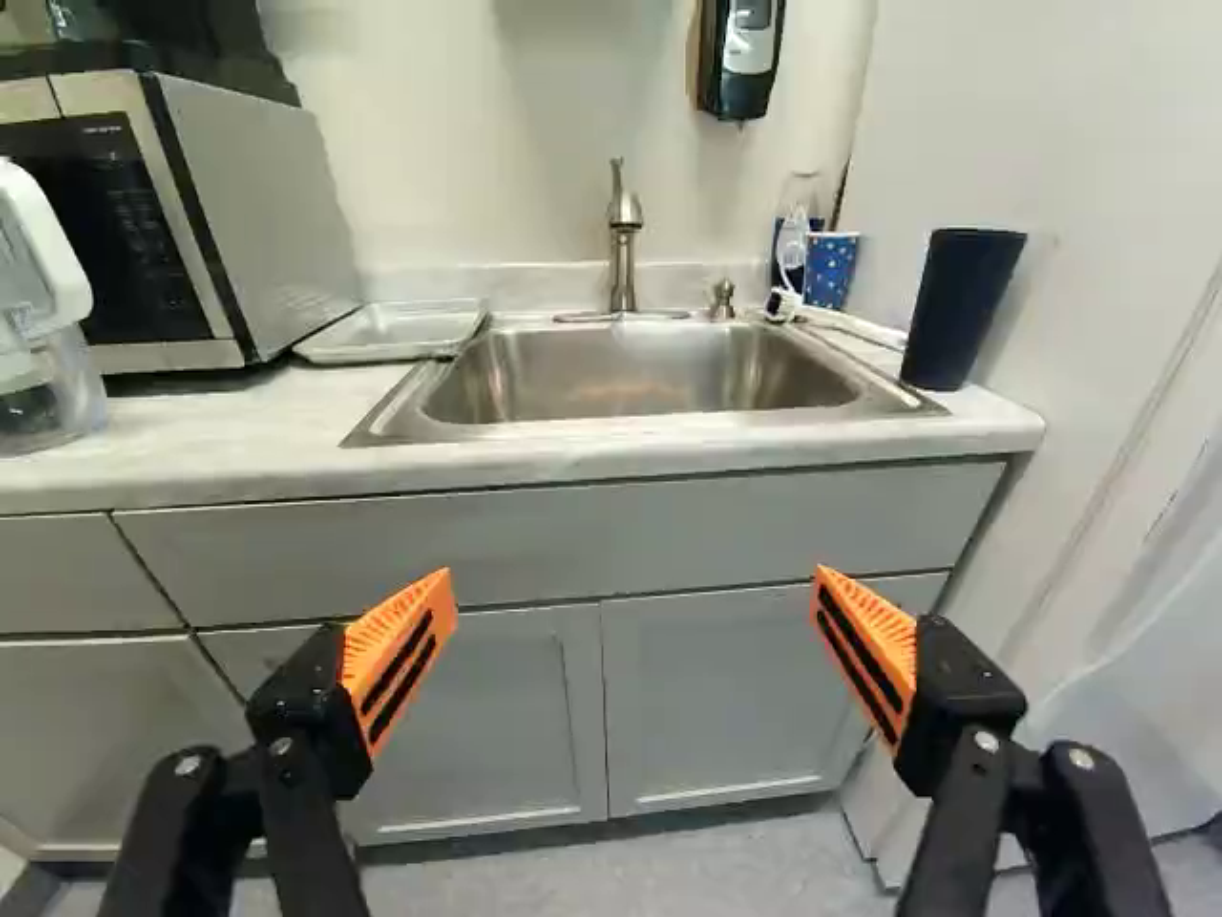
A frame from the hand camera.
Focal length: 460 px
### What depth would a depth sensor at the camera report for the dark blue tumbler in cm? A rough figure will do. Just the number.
49

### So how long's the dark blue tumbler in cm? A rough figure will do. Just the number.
17

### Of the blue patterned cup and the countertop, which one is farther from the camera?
blue patterned cup

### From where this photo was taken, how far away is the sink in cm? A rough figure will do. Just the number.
87

